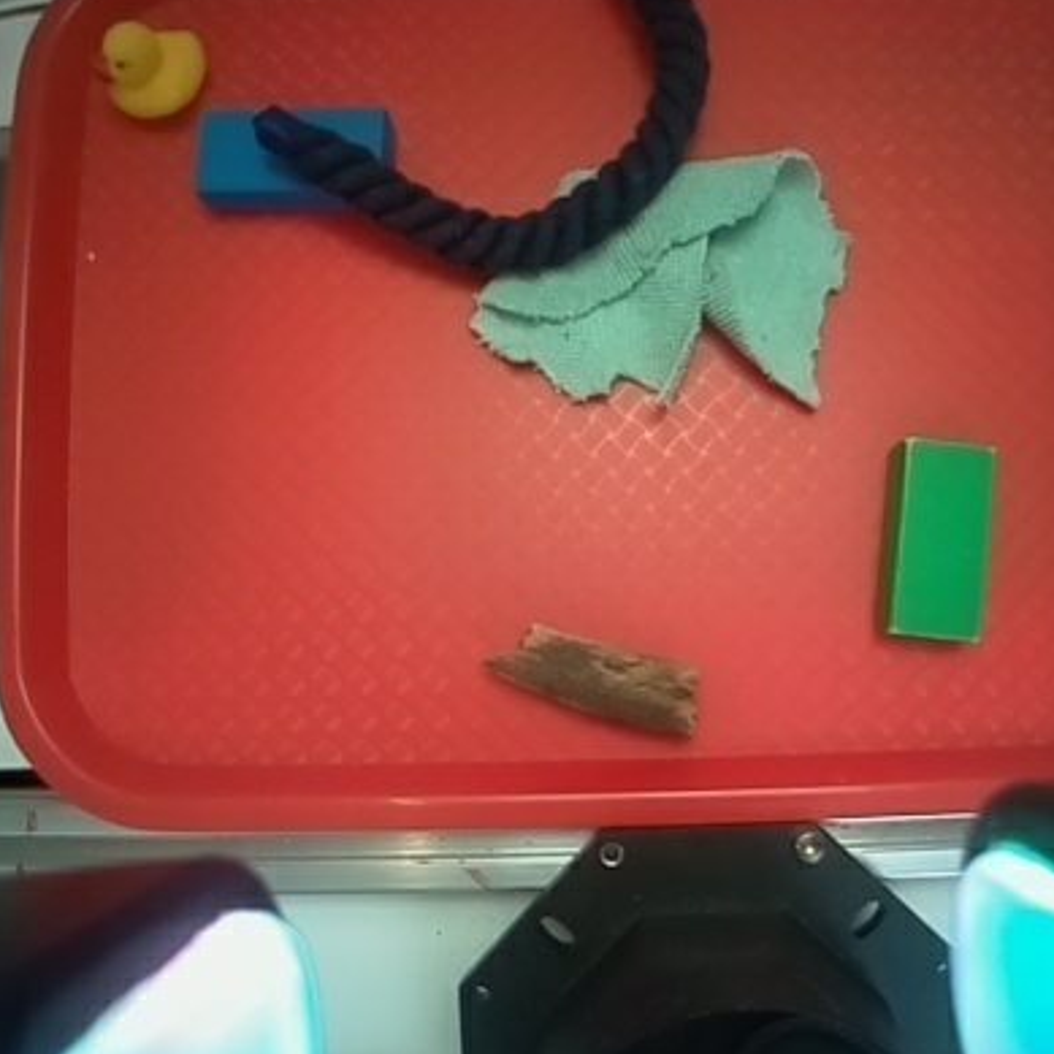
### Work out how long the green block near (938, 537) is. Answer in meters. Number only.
0.062

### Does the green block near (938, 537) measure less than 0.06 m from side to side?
yes

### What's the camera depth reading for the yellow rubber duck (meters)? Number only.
0.271

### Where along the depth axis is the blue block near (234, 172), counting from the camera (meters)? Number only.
0.277

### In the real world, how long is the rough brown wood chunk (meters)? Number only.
0.063

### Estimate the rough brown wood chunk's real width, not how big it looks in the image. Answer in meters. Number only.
0.022

